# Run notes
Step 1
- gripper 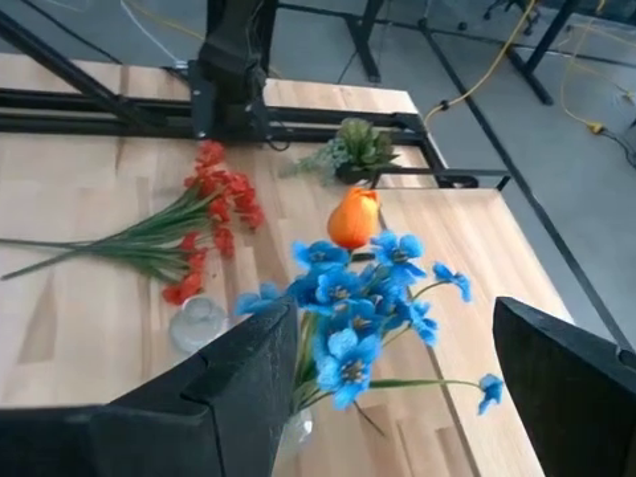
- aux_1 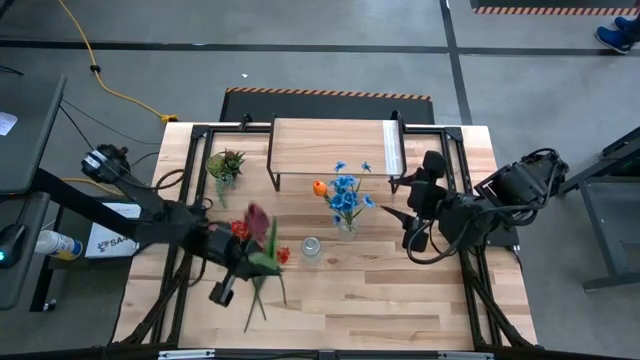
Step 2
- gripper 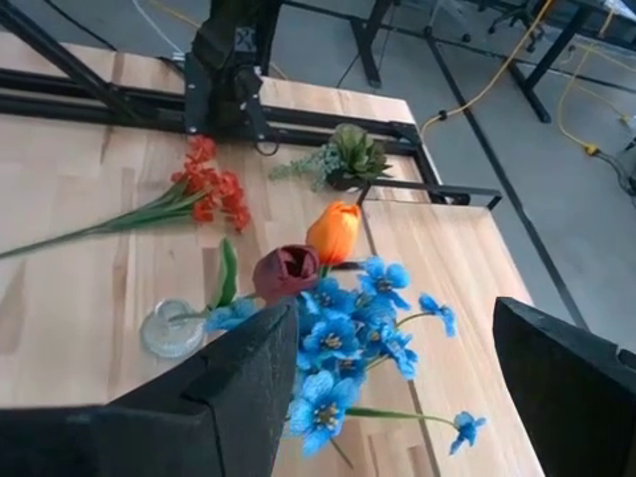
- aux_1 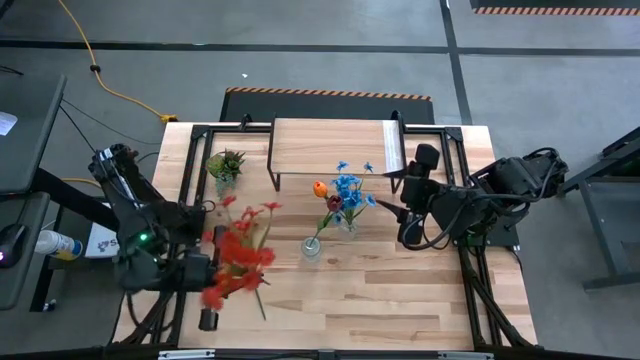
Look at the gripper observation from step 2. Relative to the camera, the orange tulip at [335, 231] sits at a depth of 27.9 cm.
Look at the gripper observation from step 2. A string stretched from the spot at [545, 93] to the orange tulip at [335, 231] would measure 366.3 cm.
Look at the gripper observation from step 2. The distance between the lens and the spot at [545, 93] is 324.7 cm.
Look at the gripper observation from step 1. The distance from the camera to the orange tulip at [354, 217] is 28.4 cm.
